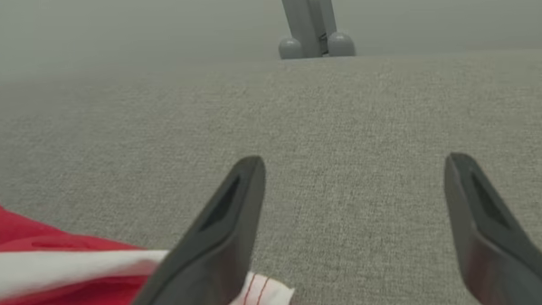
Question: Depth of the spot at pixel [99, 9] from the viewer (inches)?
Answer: 30.7 in.

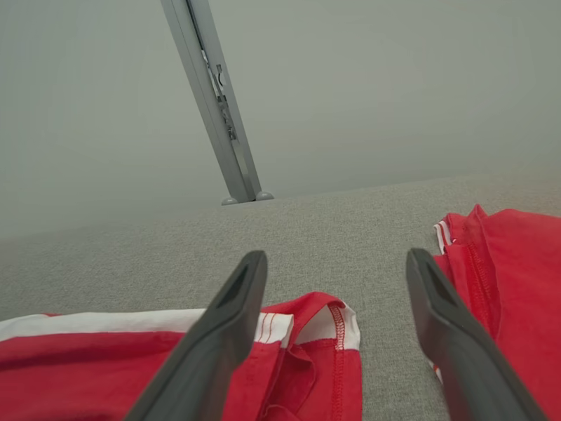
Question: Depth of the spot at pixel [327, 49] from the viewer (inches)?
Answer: 24.3 in.

